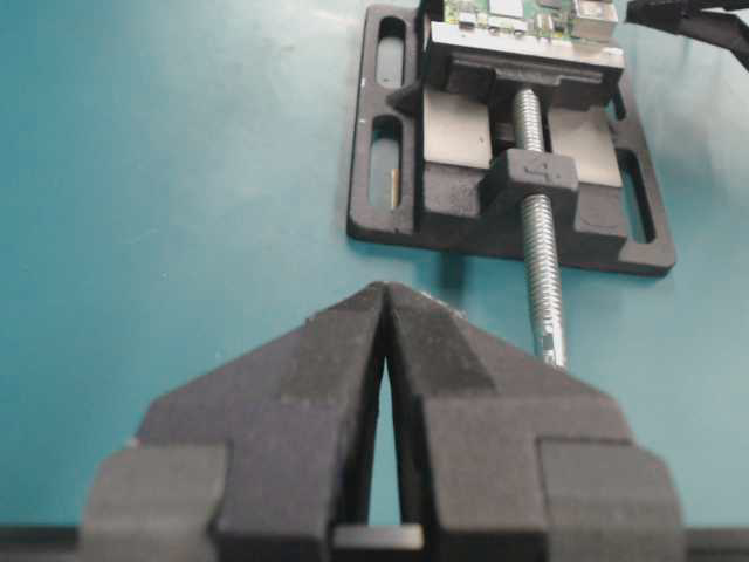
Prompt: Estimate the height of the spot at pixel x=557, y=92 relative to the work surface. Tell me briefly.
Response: It's 0.042 m up.

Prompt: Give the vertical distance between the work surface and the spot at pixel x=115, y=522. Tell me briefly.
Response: Its height is 0.212 m.

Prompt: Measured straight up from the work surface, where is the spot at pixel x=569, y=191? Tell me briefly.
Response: Its height is 0.053 m.

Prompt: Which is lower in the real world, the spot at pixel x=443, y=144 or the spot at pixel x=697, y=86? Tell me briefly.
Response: The spot at pixel x=697, y=86 is lower.

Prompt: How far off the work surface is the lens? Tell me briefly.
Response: The camera is at 0.272 m.

